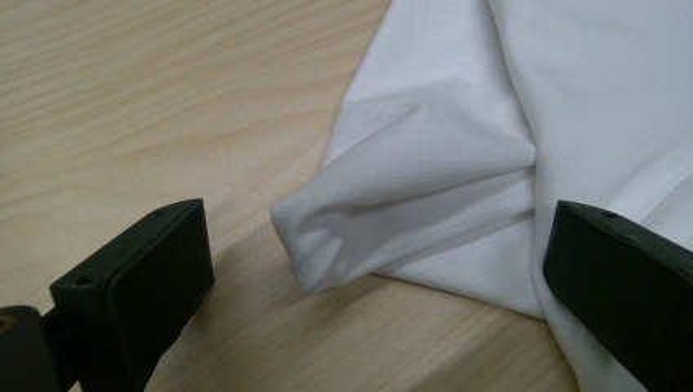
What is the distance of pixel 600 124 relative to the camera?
0.110 m

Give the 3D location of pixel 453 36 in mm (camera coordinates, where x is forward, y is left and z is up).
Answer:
(133, -41, 60)

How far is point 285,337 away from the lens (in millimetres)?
93

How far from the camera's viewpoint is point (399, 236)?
0.090 m

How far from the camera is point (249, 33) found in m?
0.143

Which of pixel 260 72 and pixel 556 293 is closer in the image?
pixel 556 293

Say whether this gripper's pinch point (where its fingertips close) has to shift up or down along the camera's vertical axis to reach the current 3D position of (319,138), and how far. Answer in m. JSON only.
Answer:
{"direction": "up", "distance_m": 0.026}

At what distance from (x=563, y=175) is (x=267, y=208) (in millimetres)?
86

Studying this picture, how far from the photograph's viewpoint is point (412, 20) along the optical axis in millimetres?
136

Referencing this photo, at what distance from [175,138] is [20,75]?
67 millimetres

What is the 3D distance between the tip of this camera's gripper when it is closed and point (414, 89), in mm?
44

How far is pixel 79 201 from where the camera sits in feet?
0.349

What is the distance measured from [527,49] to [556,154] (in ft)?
0.163

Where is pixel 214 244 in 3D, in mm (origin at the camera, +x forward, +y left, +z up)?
(103, 38, -14)

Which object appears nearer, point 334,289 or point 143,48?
point 334,289

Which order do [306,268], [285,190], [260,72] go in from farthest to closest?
[260,72] → [285,190] → [306,268]

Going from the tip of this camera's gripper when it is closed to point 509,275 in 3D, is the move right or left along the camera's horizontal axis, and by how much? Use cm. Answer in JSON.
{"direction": "right", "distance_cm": 3.1}

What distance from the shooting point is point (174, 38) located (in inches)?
5.50

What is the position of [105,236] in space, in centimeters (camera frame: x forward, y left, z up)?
(10.2, 7.0, -1.2)

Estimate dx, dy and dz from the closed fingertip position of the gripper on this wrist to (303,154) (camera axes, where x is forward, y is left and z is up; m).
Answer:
(0.005, 0.024, 0.020)

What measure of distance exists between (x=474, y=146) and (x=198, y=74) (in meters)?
0.102

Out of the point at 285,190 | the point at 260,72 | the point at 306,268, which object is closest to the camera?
the point at 306,268

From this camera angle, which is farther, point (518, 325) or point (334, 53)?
point (334, 53)

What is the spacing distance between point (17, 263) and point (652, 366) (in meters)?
0.149

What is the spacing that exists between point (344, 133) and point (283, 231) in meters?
0.043

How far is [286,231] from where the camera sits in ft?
0.255

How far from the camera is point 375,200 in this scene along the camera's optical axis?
0.083 m
